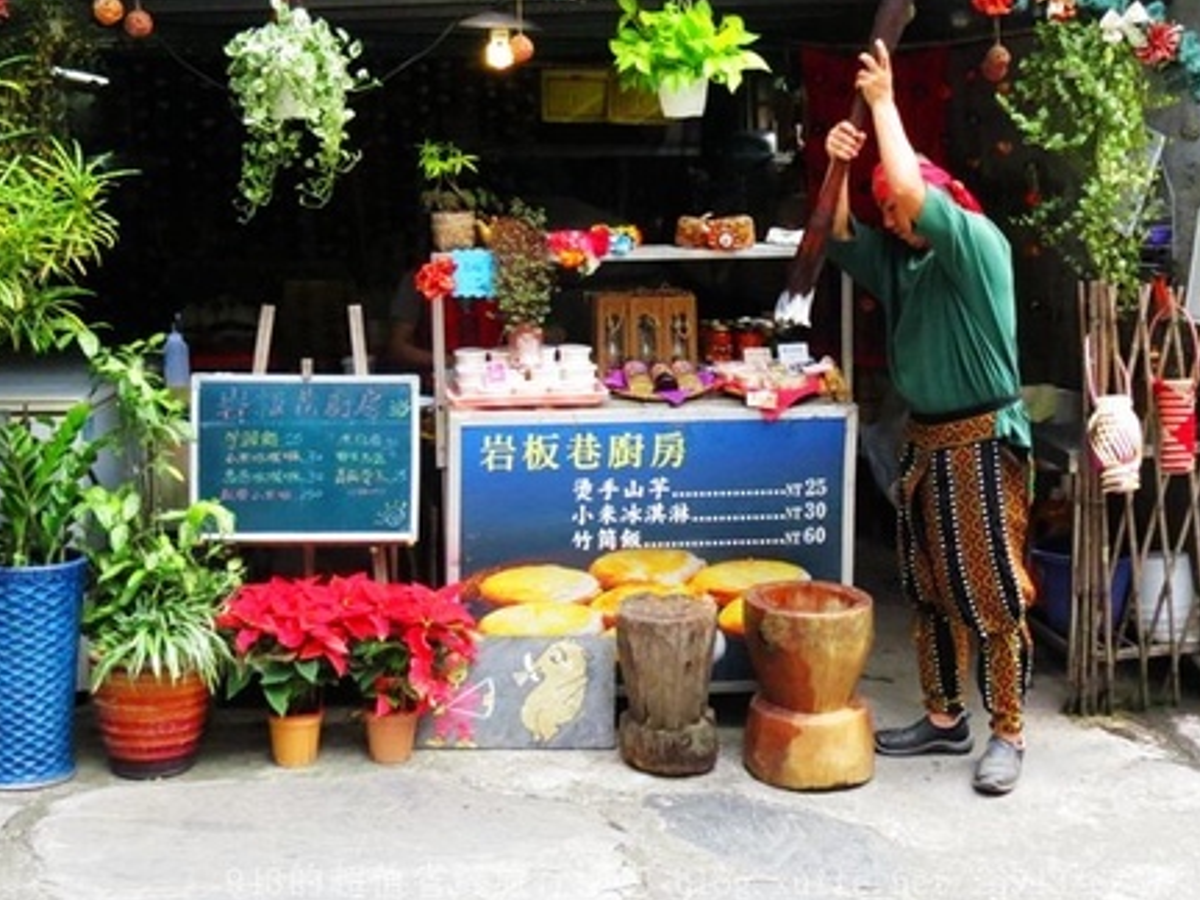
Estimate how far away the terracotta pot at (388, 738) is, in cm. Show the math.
Edges: (364, 735), (416, 735)
Physical size ≈ 18.4 cm
Apparent size = 416 − 364 = 52 px
Focal length ≈ 1670 px
Distance = focal length × physical size / apparent size = 1670 × 18.4 / 52 = 590.9 cm
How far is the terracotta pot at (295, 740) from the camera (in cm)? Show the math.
Edges: (295, 713), (295, 768)
Physical size ≈ 19.5 cm
Apparent size = 768 − 713 = 55 px
Distance = focal length × physical size / apparent size = 1670 × 19.5 / 55 = 592.1 cm
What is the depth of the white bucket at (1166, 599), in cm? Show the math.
Edges: (1166, 553), (1166, 646)
Physical size ≈ 37.2 cm
Apparent size = 646 − 553 = 93 px
Distance = focal length × physical size / apparent size = 1670 × 37.2 / 93 = 668.0 cm
